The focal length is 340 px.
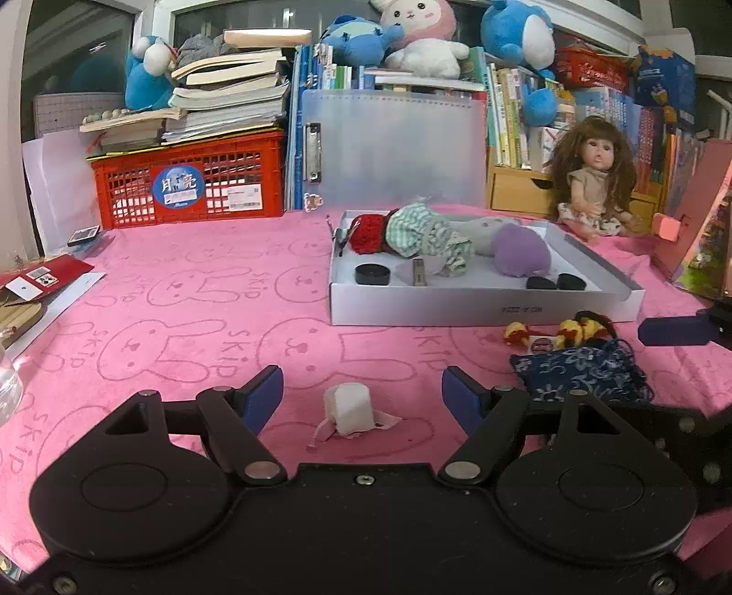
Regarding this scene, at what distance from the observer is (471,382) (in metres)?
0.12

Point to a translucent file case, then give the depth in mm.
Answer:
(393, 151), 532 mm

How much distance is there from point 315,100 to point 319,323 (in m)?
0.40

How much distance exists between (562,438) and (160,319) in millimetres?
288

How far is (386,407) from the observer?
0.18m

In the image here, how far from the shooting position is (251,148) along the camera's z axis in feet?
1.61

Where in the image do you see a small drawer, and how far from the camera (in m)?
(518, 192), 0.578 m

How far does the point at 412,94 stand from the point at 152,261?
469 mm

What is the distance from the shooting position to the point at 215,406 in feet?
0.27

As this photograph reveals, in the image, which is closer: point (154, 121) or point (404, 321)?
point (404, 321)

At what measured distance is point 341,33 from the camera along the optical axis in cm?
50.4

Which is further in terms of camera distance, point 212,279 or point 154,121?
point 154,121

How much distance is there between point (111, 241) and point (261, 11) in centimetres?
64.6

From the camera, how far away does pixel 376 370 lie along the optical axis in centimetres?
20.9

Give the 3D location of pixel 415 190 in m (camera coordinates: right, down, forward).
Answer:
(0.086, -0.167, 0.558)

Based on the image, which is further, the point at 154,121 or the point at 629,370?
the point at 154,121

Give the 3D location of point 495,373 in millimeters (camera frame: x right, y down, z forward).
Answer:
(84, 55, 205)

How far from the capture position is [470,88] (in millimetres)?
512

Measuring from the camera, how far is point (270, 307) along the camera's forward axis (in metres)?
0.28
